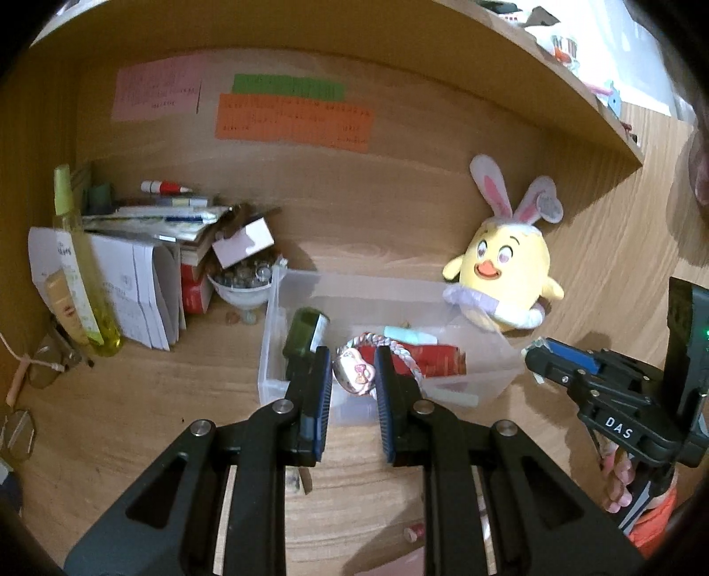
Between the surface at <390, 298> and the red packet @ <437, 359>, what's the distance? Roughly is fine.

The distance is about 4 in.

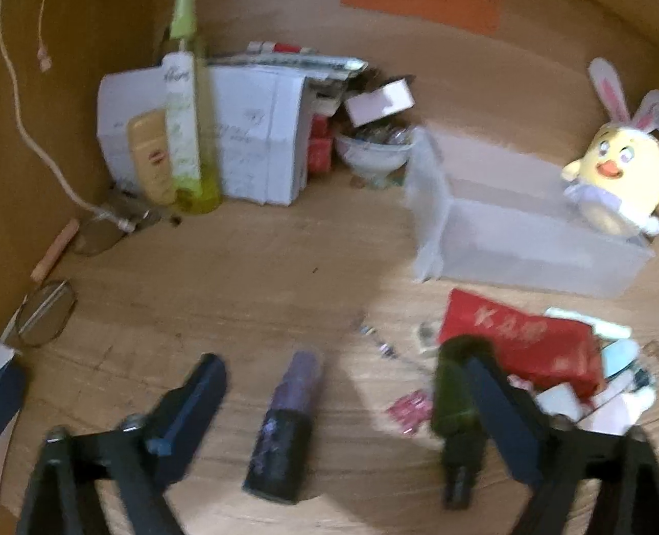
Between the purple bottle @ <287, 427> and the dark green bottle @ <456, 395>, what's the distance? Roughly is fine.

The distance is about 3 in.

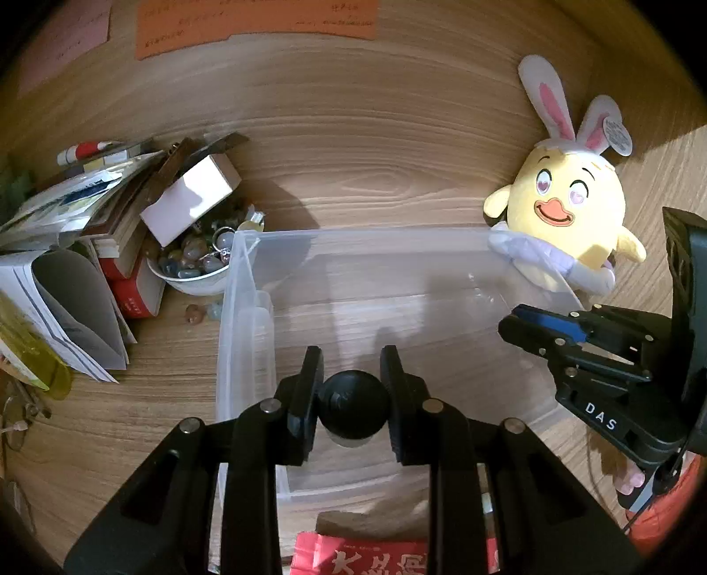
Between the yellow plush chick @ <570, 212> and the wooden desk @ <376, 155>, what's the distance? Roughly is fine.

The distance is about 8 in.

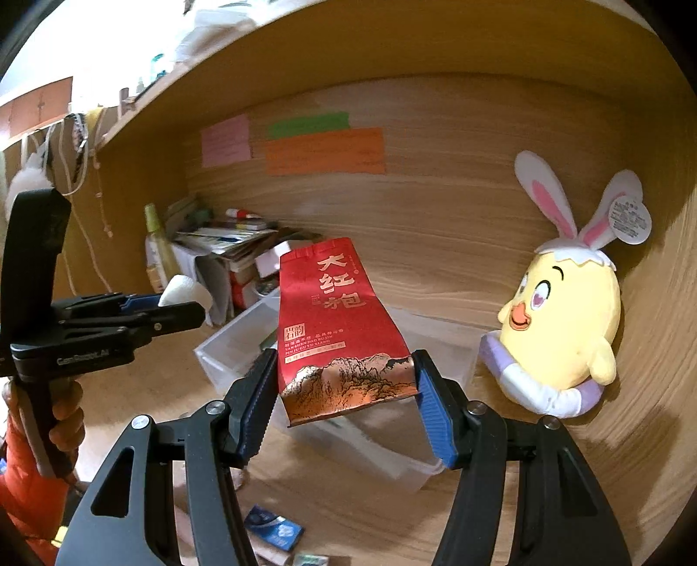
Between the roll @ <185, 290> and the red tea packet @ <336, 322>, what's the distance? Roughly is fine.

The distance is about 5 in.

